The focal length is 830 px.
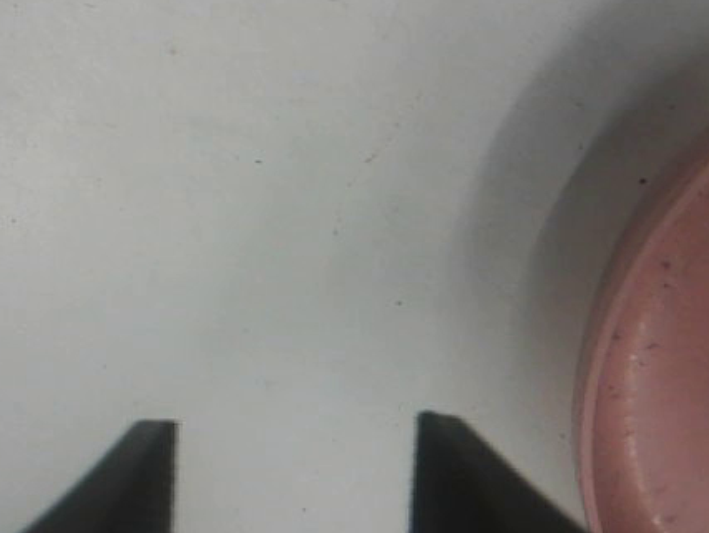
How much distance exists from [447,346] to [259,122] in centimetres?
8.4

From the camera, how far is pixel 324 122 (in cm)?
22.2

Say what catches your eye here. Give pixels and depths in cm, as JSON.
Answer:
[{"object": "pink plate", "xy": [708, 397], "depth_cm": 25.0}]

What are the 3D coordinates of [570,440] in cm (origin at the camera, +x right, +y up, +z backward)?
(6.4, -5.2, -25.2)

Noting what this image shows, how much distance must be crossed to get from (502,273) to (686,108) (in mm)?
64

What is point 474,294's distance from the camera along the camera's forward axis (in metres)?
0.238

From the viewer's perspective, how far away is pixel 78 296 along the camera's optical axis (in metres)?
0.232

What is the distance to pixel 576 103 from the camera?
22.4 cm

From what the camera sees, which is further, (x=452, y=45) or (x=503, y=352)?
(x=503, y=352)

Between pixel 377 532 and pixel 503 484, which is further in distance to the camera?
pixel 377 532

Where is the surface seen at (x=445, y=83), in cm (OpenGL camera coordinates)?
(2.4, 4.8, -22.1)

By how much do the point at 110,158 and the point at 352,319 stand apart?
0.081 m

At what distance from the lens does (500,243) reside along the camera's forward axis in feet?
0.768

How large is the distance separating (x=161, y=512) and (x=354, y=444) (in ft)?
0.481

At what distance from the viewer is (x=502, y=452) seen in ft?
0.830

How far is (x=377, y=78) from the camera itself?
219mm

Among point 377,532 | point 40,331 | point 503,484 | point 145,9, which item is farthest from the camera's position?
point 377,532

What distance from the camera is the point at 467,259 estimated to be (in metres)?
0.235
